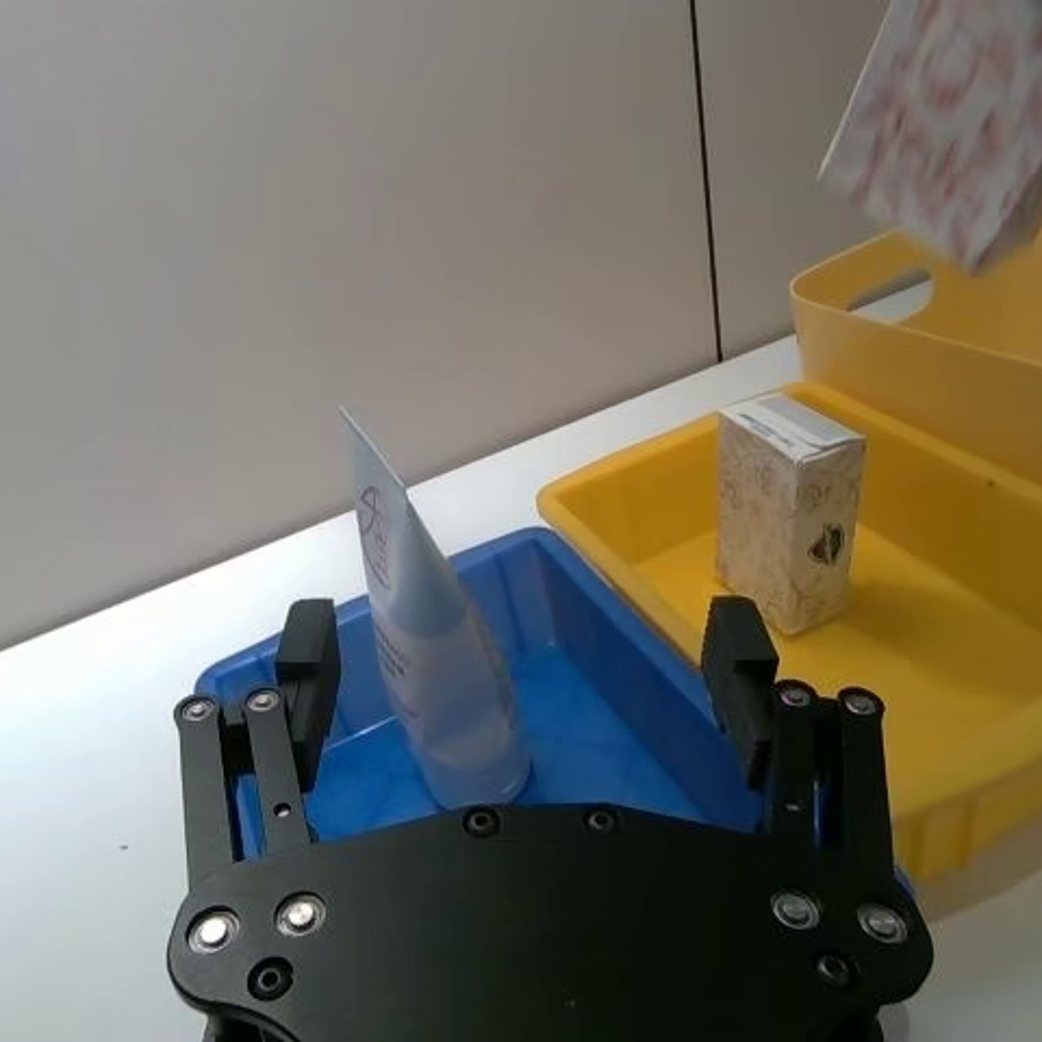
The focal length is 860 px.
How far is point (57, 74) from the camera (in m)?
0.382
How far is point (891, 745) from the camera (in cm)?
33.2
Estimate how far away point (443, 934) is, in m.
0.107
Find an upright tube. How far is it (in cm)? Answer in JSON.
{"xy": [424, 626], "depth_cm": 26.9}
